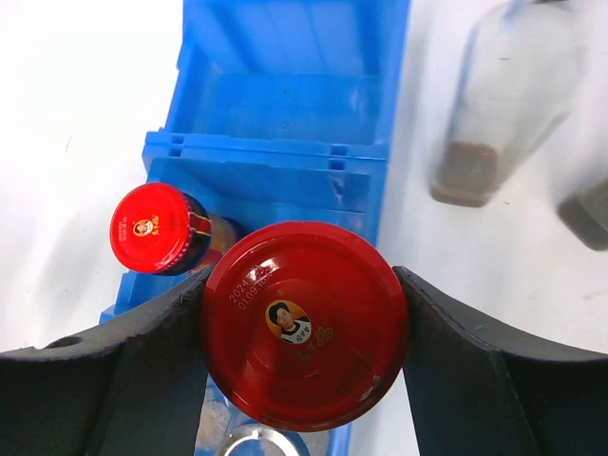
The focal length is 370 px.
- Which is farther from the spot the photo was taken from, point <350, 375> or point <54, 59>?
- point <54, 59>
- Which is farther from the spot the photo was taken from, point <243, 89> or point <267, 170>?
- point <243, 89>
- Which is farther from the spot the photo was taken from, point <106, 146> or point <557, 78>?
- point <106, 146>
- Report the point-to-point distance between point <557, 78> and point <350, 375>. A rough figure will do.
- 16 cm
- Would point <101, 403> be more than 10 cm from the camera in this shot?
- no
